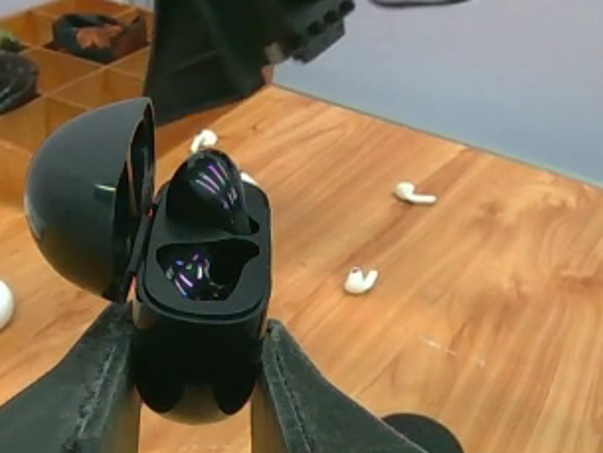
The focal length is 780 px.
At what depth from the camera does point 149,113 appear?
0.418 ft

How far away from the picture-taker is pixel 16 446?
3.11 inches

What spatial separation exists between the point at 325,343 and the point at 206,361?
1.206 ft

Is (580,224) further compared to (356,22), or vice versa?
(356,22)

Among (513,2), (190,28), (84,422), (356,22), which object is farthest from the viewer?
(356,22)

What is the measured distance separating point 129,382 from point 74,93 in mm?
585

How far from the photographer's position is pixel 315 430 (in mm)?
89

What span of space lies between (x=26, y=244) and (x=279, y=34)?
0.901ft

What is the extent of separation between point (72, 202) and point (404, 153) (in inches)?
24.48

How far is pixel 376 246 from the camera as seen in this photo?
0.57m

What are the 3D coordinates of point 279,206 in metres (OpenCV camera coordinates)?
(-0.018, -0.015, 0.608)

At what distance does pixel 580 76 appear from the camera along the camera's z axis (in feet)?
2.51

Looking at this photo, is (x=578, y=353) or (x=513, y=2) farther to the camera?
(x=513, y=2)

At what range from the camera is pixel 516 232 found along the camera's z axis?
24.30 inches

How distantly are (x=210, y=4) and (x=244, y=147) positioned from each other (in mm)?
360

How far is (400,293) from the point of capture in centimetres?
52.6

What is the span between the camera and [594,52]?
29.59 inches

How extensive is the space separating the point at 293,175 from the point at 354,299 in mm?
171

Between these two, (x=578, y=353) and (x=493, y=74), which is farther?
(x=493, y=74)

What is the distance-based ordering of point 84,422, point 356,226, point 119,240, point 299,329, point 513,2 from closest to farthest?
point 84,422 → point 119,240 → point 299,329 → point 356,226 → point 513,2

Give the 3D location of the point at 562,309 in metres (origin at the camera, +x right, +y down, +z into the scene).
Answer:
(0.170, 0.055, 0.534)

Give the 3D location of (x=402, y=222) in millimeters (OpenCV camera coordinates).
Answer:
(75, -3, 609)

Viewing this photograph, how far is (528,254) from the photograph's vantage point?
1.935 ft
